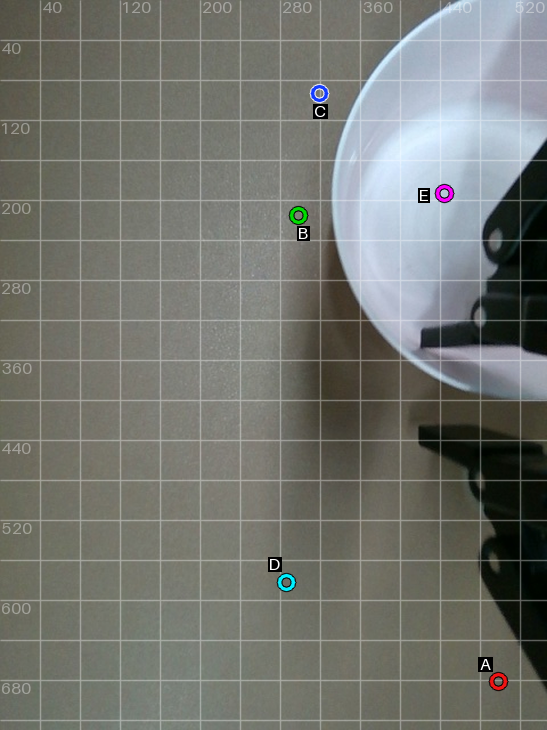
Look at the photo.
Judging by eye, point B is 0.168 metres from the camera.
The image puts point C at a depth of 0.164 metres.
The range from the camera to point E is 0.160 metres.
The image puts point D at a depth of 0.177 metres.
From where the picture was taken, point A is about 0.183 metres away.
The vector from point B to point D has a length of 0.145 metres.
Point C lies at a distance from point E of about 0.060 metres.
